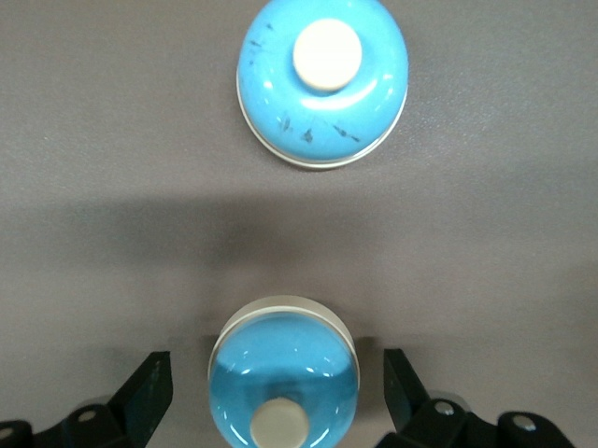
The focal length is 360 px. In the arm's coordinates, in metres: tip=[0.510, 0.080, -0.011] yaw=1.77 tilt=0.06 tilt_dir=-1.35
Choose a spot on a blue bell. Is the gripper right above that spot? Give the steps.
Blue bell: at (282, 374)
Spot straight below the gripper: (277, 356)
Gap right in the picture ≈ 0.006 m
Gap up in the picture ≈ 0.012 m (measured parallel to the ground, though from here the point appears below the landing spot)
Picture right, in the arm's axes = (cos(yaw), sin(yaw)) = (cos(1.77), sin(1.77)) = (-0.198, 0.980)
Picture up, in the arm's axes = (-sin(yaw), cos(yaw)) = (-0.980, -0.198)
Move = gap right × picture right + gap up × picture up = 0.006 × (-0.198, 0.980) + 0.012 × (-0.980, -0.198) = (-0.013, 0.004) m
Target = tip + move = (0.510, 0.080) + (-0.013, 0.004) = (0.497, 0.084) m
Distance to move = √((-0.013)² + 0.004²) = 0.014 m
Lined up (within 0.02 m)? 0.014 < 0.02, so yes
